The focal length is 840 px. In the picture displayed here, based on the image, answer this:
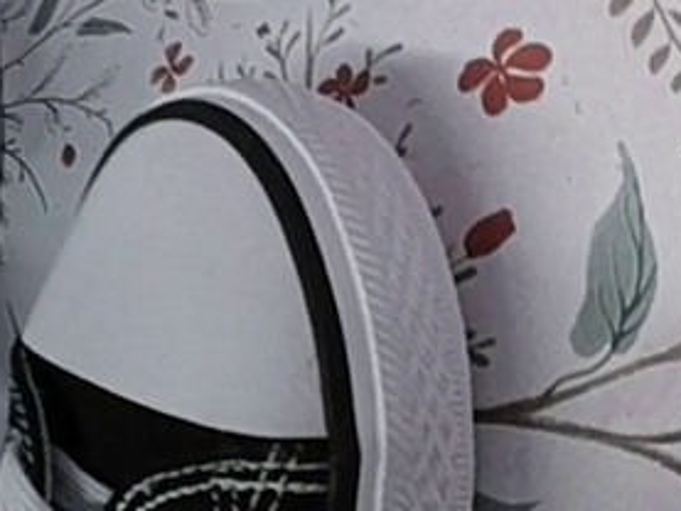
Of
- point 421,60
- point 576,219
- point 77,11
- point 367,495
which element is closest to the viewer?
point 367,495

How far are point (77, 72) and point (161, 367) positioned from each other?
0.465 ft

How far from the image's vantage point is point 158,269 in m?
0.12

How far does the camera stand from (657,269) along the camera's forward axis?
116mm

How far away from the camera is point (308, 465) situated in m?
0.10

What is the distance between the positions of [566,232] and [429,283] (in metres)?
0.03

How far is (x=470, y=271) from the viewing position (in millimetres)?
136

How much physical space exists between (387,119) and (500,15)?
2.9 cm

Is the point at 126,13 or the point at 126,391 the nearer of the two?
the point at 126,391

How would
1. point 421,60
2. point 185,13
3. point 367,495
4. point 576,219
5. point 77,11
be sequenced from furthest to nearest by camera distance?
point 77,11, point 185,13, point 421,60, point 576,219, point 367,495

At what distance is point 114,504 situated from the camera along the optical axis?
0.12m

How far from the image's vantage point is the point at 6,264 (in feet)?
0.74

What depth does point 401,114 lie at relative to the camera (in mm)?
153

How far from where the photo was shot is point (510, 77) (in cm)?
14.2

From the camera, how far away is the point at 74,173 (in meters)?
0.22

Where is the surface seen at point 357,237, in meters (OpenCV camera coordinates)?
(0.002, -0.002, 0.113)

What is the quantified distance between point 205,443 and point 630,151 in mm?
77

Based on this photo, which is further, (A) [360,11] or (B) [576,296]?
(A) [360,11]

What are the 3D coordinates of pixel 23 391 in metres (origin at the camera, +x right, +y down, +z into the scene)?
(-0.052, 0.022, 0.129)

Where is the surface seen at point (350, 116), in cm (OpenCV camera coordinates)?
(0.2, -2.1, 12.9)

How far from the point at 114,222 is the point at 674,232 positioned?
0.280 feet

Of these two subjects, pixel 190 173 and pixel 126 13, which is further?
pixel 126 13
